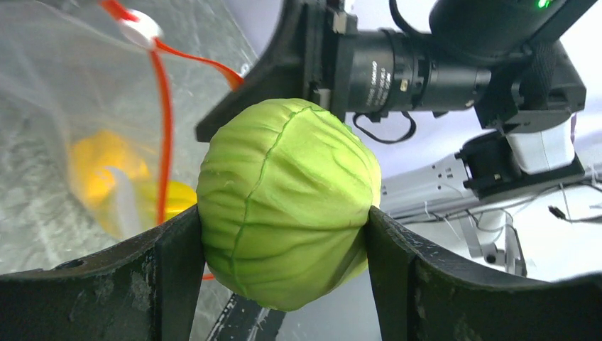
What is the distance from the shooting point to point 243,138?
0.389 ft

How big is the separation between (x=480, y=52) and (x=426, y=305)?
16.6cm

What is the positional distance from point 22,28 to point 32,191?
0.628 ft

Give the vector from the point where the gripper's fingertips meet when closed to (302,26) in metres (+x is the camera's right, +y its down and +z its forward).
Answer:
(0.008, -0.103, 0.030)

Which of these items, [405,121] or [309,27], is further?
[405,121]

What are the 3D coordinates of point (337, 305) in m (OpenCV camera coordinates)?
(0.084, 0.297, 0.684)

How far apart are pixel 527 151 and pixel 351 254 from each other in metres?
0.347

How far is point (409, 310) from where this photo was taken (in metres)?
0.084

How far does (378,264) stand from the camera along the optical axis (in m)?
0.118

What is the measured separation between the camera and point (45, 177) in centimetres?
32.0

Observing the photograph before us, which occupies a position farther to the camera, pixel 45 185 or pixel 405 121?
pixel 405 121

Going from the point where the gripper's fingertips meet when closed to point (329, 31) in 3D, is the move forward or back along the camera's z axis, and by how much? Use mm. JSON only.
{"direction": "forward", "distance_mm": 28}

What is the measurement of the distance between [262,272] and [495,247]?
91.7 cm

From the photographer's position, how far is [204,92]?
0.549 meters

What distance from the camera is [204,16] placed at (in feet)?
2.013

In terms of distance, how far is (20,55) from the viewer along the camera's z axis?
1.102 feet

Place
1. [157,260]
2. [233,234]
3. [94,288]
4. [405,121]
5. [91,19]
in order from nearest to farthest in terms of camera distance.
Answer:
[94,288]
[157,260]
[233,234]
[91,19]
[405,121]

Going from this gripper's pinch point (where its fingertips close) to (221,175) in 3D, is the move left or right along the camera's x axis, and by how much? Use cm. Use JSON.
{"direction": "left", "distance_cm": 2.4}

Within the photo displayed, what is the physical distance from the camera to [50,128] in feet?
1.110

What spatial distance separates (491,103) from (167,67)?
0.468 metres

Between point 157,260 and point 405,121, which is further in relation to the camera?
point 405,121

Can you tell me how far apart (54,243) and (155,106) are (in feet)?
0.750

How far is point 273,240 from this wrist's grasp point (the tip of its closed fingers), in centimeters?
3.9

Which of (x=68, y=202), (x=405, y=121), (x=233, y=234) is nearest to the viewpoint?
(x=233, y=234)

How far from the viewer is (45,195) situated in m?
0.315

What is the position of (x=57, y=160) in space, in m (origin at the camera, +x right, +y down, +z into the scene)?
(-0.268, -0.014, 0.334)

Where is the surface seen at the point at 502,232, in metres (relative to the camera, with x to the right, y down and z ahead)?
(0.559, 0.166, 0.836)
